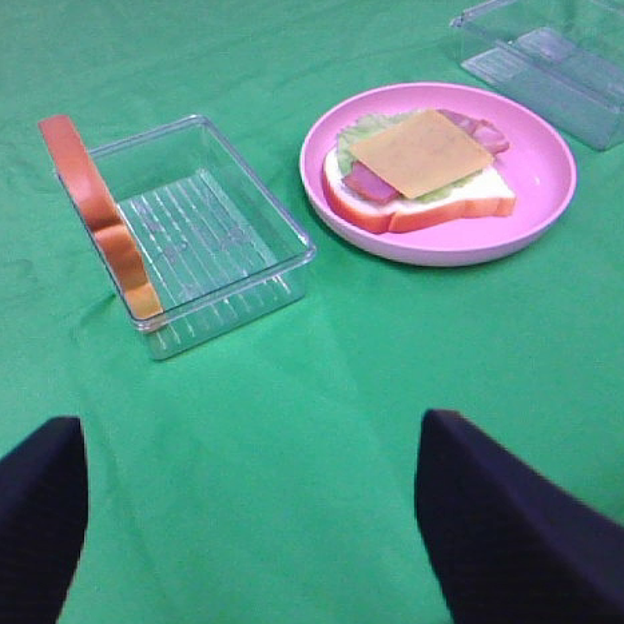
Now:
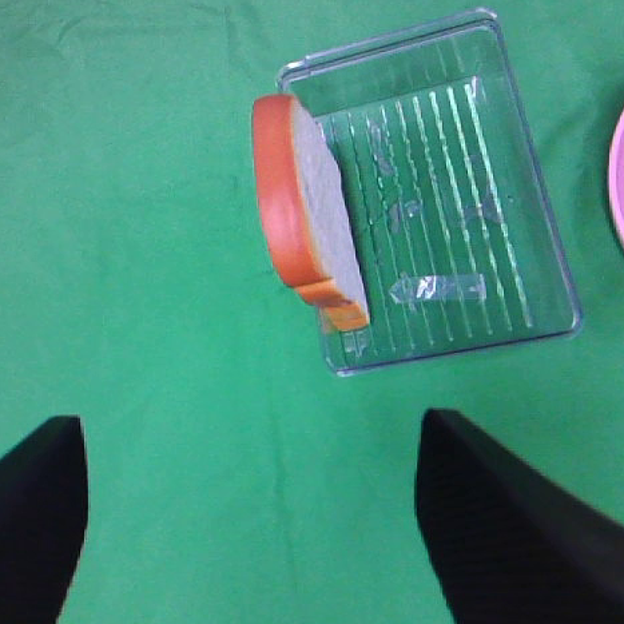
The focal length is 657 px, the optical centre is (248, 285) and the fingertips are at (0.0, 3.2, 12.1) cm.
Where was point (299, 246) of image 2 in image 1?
[99, 196]
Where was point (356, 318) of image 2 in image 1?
[152, 307]
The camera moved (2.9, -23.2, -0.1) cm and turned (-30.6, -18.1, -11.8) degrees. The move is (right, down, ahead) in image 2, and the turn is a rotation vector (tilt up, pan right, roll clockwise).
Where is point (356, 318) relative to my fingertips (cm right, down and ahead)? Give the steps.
Match in image 1: (152, 307)
Lens distortion: small
With the camera's turn undone = (152, 307) rotated by (30.6, 18.1, 11.8) degrees = (405, -77)
Shift in y = -77 - 318 = -395 px
Pixels from centre = -77 - 285 = -362 px
Depth = (focal length * move down - pixels from centre * move ahead) / shift = (657 * (-23.2) - (-362) * (-0.1)) / (-395) = (-15242.4 - 36.2) / (-395) = -15278.6 / (-395) = 38.7 cm
Right of the camera = (x - centre x) * depth / focal length = (356 - 248) * 38.7 / 657 = 6.4 cm
Down from the camera = (y - centre y) * depth / focal length = (318 - 285) * 38.7 / 657 = 1.9 cm
From the fingertips = (right, down, depth) - fingertips = (6.4, 1.9, 38.7) - (0.0, 3.2, 12.1) = (6.4, -1.3, 26.6) cm
If I closed now, would that point be between the fingertips? no
